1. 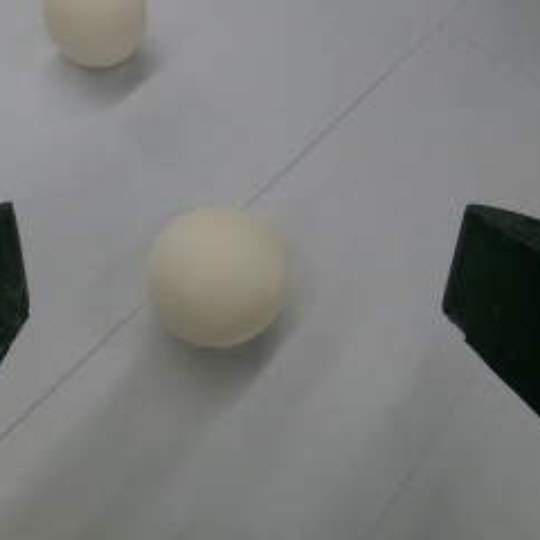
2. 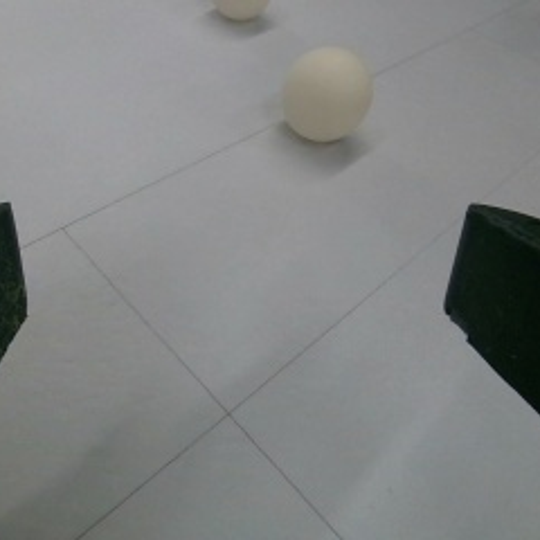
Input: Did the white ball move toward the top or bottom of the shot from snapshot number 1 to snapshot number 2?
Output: top
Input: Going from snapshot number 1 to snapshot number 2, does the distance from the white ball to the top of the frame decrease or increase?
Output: decrease
